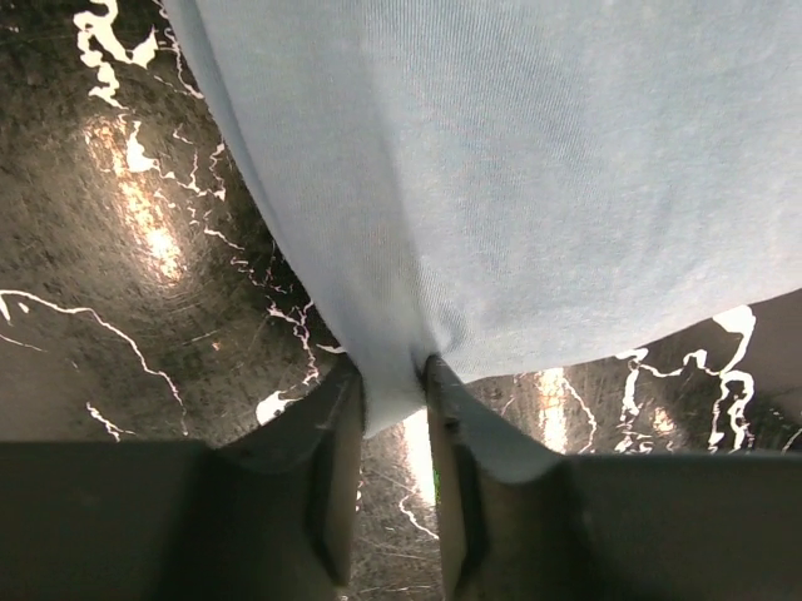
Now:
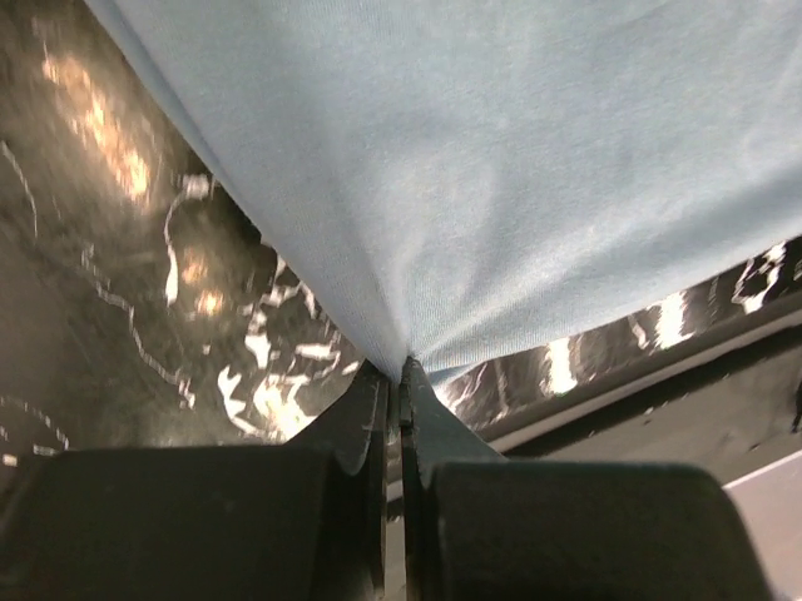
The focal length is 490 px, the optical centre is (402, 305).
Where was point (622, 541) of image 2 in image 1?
on the gripper
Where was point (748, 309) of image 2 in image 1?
hidden
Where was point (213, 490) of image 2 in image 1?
on the gripper
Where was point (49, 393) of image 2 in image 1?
out of view
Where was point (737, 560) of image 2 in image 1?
on the gripper
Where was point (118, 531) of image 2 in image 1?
on the gripper
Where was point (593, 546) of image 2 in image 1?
on the gripper
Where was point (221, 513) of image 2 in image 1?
on the gripper
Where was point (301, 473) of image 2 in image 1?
on the gripper
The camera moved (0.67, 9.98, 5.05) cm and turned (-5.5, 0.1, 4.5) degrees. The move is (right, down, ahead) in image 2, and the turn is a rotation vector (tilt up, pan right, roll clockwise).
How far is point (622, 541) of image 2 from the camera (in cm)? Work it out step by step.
Match in image 1: it moves with the camera, so can't triangulate
Depth by eye ≈ 3.0 cm
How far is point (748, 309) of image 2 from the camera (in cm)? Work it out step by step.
Match in image 1: hidden, so can't triangulate
Depth by eye ≈ 24.4 cm
